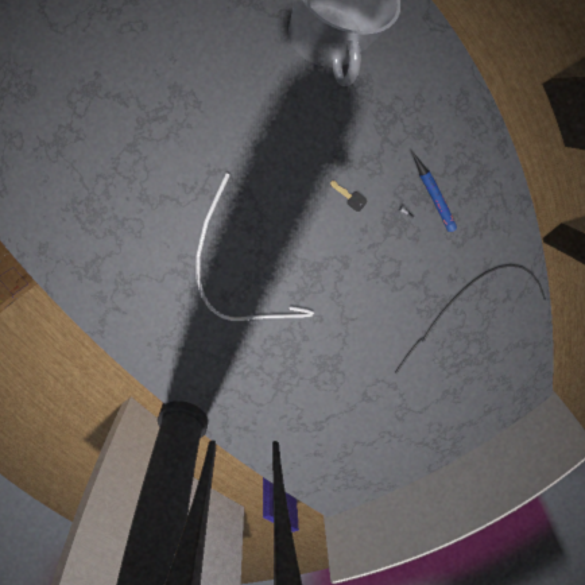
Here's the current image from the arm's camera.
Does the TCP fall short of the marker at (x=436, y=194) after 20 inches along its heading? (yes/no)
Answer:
No.
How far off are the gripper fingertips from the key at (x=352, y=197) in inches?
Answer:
Approx. 12.2 inches.
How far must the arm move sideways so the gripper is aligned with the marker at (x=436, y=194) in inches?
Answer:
Right: 8.7 inches.
